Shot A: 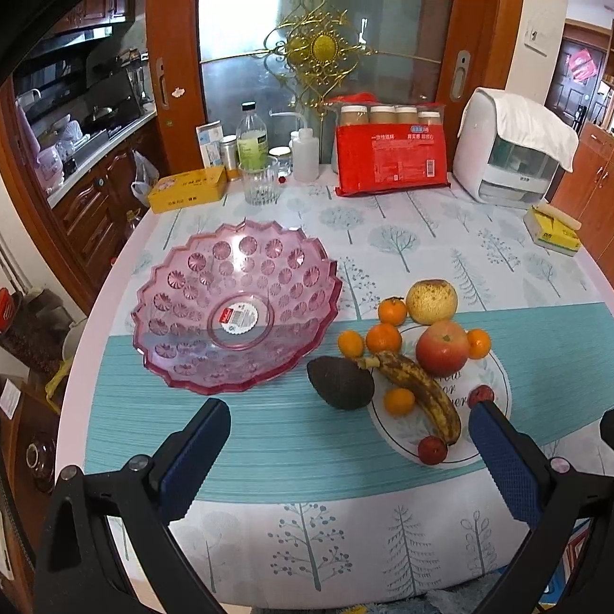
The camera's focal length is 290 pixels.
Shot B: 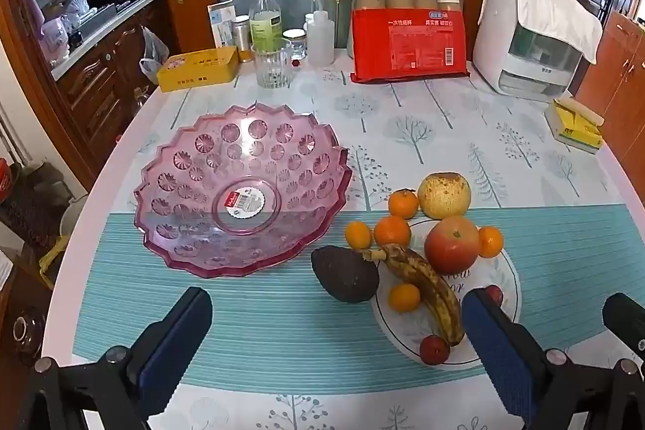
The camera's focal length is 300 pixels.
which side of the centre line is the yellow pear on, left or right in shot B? Right.
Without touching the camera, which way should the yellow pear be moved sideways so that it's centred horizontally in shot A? Left.
